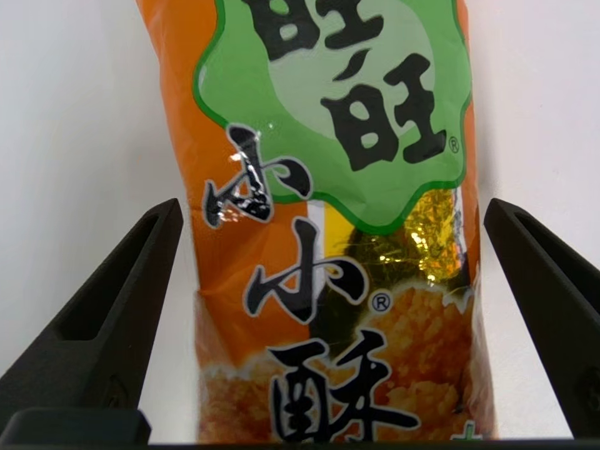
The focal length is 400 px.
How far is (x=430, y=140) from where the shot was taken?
0.312 feet

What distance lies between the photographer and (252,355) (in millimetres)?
95

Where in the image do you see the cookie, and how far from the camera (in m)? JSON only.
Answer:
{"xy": [334, 250], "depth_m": 0.091}

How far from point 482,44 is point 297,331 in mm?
117

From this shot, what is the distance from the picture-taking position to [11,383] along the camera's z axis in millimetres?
64

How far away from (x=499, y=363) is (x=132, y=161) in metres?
0.15

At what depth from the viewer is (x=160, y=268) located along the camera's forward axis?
0.337ft

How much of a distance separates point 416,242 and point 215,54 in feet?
0.21

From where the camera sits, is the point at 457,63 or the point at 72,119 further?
the point at 72,119

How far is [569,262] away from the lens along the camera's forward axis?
89 mm

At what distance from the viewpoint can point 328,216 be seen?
3.60 inches

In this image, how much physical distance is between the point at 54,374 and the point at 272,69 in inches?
2.94

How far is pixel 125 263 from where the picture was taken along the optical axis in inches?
3.69

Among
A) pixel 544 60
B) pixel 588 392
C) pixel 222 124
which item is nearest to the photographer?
pixel 588 392

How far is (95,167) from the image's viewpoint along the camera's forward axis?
141 millimetres

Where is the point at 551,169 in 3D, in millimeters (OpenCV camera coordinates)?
(87, -19, 137)

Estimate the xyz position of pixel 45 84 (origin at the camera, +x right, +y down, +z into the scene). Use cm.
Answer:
(-8.8, -4.9, 14.1)

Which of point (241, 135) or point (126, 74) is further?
point (126, 74)
